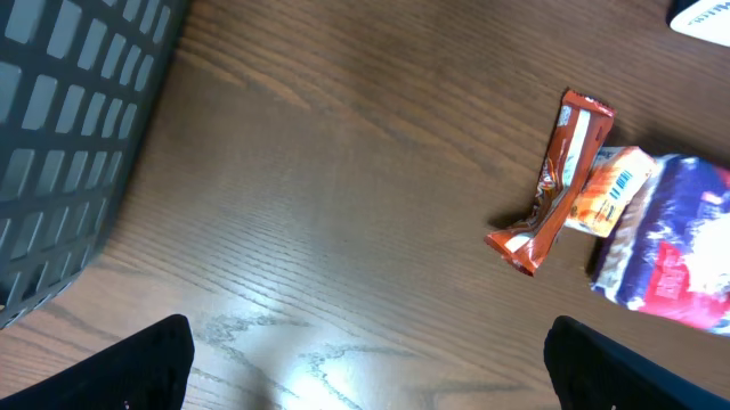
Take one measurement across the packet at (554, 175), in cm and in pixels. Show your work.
Actual span: about 16.9 cm
Edge pixels: (507, 261), (596, 101)
Span in pixels = sqrt((596 - 507)^2 + (261 - 101)^2) = 183 px
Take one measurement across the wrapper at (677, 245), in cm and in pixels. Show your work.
Actual span: about 13.3 cm
Edge pixels: (658, 314), (702, 160)
Span in pixels = sqrt((702 - 658)^2 + (314 - 160)^2) = 160 px
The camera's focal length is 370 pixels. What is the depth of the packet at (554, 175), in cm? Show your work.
Distance = focal length * actual span / span in pixels = 370 * 16.9 / 183 = 34.2 cm
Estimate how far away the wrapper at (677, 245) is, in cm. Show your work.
Distance = focal length * actual span / span in pixels = 370 * 13.3 / 160 = 30.8 cm
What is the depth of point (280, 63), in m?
0.321
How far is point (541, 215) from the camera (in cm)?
32.9
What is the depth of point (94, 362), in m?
0.067
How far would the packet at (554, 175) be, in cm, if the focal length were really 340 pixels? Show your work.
Distance = focal length * actual span / span in pixels = 340 * 16.9 / 183 = 31.4 cm
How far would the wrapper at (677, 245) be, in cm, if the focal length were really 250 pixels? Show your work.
Distance = focal length * actual span / span in pixels = 250 * 13.3 / 160 = 20.8 cm
